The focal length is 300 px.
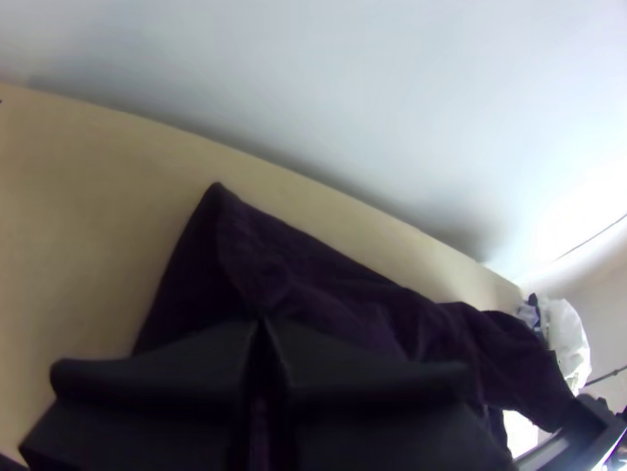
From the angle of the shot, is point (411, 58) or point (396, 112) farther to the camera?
point (396, 112)

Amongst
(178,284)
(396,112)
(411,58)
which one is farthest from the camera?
(396,112)

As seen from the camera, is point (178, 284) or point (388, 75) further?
point (388, 75)

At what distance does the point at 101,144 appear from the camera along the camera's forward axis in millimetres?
211

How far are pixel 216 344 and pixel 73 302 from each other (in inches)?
6.38

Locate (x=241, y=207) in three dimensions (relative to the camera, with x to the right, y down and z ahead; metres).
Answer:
(-0.060, -0.024, 0.248)

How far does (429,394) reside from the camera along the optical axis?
0.044 metres

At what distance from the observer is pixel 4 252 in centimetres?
12.6

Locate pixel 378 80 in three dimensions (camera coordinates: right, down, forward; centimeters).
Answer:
(9.1, -19.8, 34.9)

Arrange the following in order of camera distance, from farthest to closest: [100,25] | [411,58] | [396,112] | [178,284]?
[396,112] > [411,58] > [100,25] > [178,284]

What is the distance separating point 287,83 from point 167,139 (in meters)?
0.172

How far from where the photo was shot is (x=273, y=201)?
298 millimetres

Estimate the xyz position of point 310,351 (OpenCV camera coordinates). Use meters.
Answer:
(0.000, 0.026, 0.064)

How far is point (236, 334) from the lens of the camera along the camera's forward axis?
0.237 ft

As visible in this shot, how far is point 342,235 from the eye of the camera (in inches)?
13.35

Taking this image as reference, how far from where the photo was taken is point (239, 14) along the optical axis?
0.256 metres

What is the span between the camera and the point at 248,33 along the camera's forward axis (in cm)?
27.9

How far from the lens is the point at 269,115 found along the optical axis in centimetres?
38.6

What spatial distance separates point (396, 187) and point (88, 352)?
0.524 metres

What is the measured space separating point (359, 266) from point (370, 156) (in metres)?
0.236

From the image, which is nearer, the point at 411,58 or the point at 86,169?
the point at 86,169

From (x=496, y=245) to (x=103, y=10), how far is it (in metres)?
1.009

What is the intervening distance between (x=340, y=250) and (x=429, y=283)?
6.80 inches
